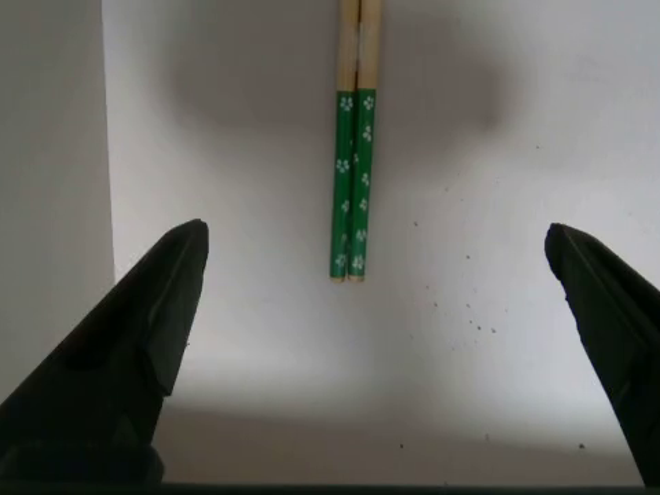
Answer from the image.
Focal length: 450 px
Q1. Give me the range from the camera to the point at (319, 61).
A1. The point at (319, 61) sits about 171 mm away.

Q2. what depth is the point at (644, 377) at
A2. It's about 83 mm away.

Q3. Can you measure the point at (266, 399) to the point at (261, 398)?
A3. 2 mm or so.

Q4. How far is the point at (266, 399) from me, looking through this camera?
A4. I'd estimate 219 mm.

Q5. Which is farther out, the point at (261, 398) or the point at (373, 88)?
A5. The point at (261, 398) is deeper.

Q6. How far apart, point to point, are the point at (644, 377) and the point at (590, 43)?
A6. Close to 142 mm.

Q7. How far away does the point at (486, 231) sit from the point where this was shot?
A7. It's about 193 mm away.

